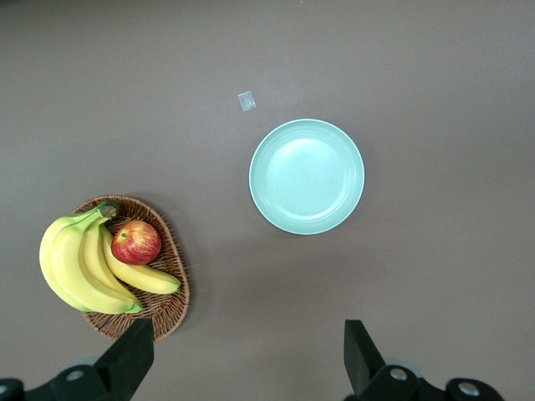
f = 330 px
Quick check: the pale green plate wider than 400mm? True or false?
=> False.
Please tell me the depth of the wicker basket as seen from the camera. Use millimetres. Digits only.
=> 590
